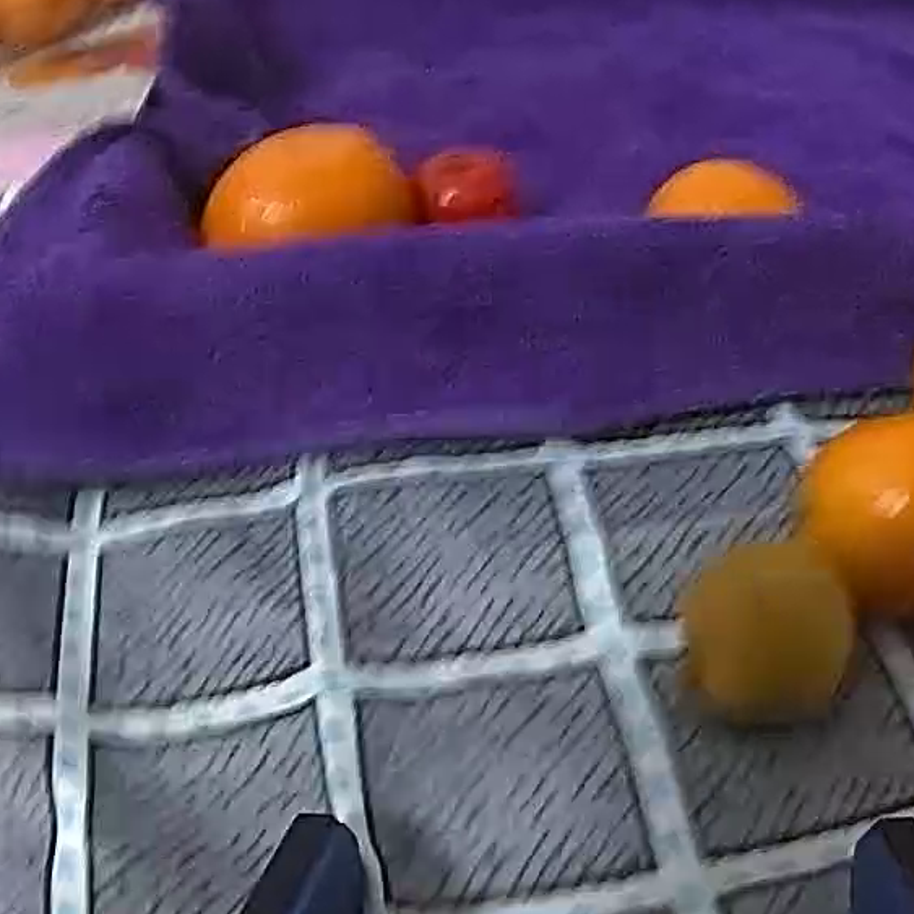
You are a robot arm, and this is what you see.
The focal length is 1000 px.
If this image were projected onto a thin translucent screen, which side of the red fruit located at x=465, y=182 would the green fruit located at x=771, y=629 seem to be on, left or right, to someone standing behind the screen?
A. right
B. left
-> B
Is the green fruit located at x=771, y=629 the wrong answer to 'which is more to the right in this image, the green fruit located at x=771, y=629 or the red fruit located at x=465, y=182?'
A. yes
B. no
-> B
Does a band rising from the image's bottom edge touch the green fruit located at x=771, y=629 before it touches the red fruit located at x=465, y=182?
A. no
B. yes
-> B
If this photo were flipped upside down, would the red fruit located at x=465, y=182 appear below the green fruit located at x=771, y=629?
A. yes
B. no
-> A
Is the purple towel located at x=908, y=78 more or less of a hazard to an arm working on the left side of the view than to one on the right?
A. less
B. more
-> A
